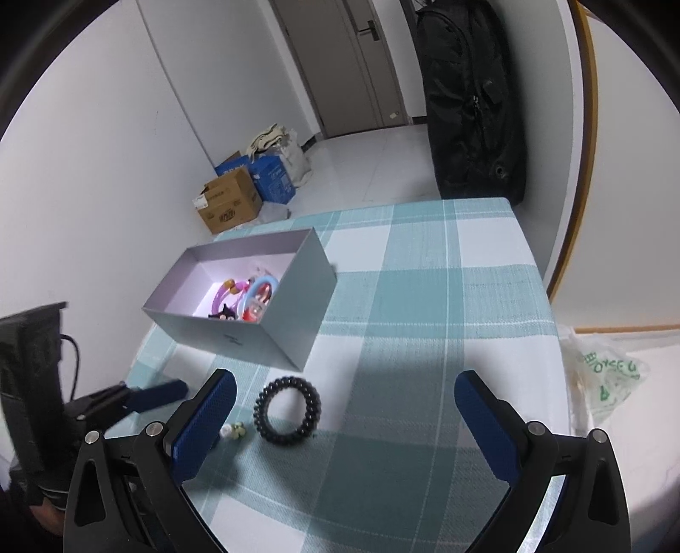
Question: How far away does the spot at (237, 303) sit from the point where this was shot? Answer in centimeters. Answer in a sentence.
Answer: Seen from the camera, the spot at (237, 303) lies at a depth of 24.7 cm.

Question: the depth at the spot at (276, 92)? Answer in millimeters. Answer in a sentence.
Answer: The spot at (276, 92) has a depth from the camera of 1605 mm.

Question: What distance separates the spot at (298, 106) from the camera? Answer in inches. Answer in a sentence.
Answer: The depth of the spot at (298, 106) is 76.5 in.

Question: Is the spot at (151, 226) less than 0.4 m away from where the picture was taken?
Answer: nope

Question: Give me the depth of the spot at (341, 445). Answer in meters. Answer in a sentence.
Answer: From the lens, the spot at (341, 445) is about 0.144 m away.

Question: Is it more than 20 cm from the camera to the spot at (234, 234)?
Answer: yep

